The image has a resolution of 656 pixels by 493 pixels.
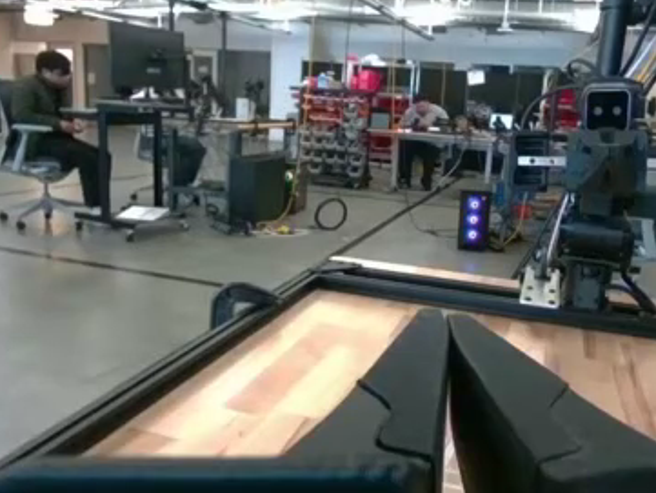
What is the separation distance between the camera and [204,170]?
408.9 cm

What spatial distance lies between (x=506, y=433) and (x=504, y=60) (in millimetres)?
5156

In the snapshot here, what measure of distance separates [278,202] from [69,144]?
4.209 ft

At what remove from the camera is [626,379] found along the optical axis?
1.613 feet

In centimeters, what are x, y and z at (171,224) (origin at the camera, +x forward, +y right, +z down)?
(368.4, -93.4, -13.4)

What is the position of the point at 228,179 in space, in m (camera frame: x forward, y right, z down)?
(3.737, -0.609, -0.419)

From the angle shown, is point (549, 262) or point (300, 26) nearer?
point (549, 262)

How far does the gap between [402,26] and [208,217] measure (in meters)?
2.334

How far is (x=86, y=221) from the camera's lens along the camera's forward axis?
11.991 ft

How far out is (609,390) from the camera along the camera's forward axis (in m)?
0.469

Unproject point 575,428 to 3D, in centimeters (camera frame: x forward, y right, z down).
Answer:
(6.2, 2.7, 2.0)

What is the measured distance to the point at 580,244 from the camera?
63.2 cm

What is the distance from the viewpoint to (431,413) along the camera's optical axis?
0.220 ft

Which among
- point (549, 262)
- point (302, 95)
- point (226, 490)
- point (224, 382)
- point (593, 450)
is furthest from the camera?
point (302, 95)

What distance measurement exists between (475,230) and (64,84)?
262.2 centimetres

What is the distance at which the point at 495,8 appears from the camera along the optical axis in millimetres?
4603

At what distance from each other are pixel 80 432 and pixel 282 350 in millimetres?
173

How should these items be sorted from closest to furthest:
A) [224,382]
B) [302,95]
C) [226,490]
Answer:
[226,490]
[224,382]
[302,95]

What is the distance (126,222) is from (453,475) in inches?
135.47

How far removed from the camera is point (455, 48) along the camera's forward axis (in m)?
4.805

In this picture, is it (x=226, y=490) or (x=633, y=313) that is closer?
(x=226, y=490)

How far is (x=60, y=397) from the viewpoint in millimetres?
1869

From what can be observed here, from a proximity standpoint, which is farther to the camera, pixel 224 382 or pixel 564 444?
pixel 224 382
